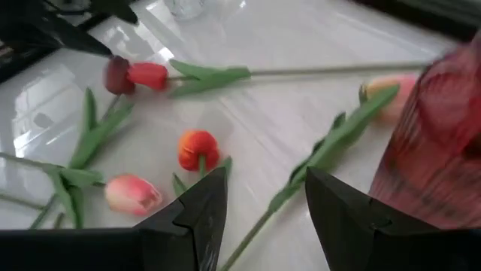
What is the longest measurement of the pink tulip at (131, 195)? 1.8 inches
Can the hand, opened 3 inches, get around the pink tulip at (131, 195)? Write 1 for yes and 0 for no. 1
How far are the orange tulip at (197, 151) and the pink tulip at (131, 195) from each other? 2.4 inches
